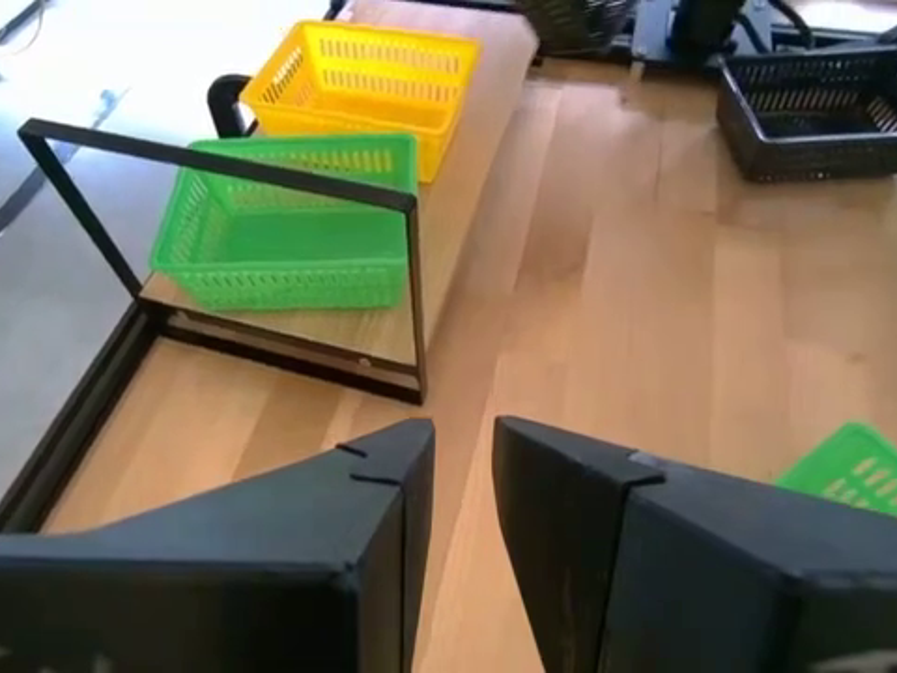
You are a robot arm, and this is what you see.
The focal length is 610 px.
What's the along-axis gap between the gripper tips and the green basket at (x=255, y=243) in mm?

329 millimetres

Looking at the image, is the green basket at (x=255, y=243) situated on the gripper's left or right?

left

